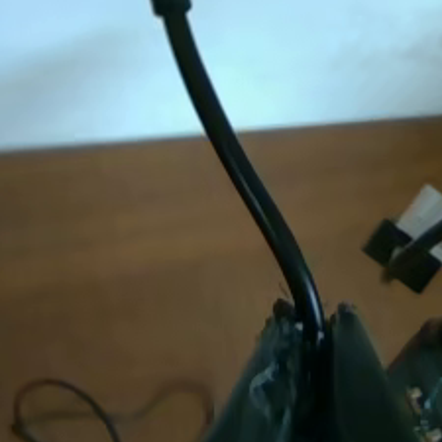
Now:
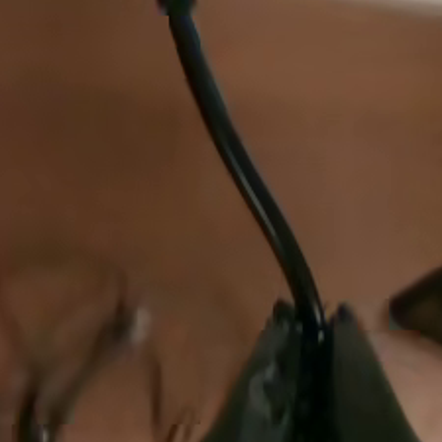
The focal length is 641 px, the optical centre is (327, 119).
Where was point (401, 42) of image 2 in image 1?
[279, 182]
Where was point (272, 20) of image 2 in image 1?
[148, 194]
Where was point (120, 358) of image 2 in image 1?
out of view
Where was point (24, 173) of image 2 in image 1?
out of view
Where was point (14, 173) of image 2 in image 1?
out of view
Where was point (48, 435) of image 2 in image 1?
out of view
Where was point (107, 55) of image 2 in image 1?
out of view
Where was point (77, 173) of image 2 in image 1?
out of view
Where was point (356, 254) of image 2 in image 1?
hidden
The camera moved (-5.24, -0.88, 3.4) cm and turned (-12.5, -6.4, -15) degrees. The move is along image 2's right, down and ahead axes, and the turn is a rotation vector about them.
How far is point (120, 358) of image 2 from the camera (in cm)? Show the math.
In image 1: out of view, so can't triangulate
Depth by eye ≈ 48.5 cm
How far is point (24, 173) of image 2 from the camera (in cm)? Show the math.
In image 1: out of view, so can't triangulate
Depth by eye ≈ 49.9 cm
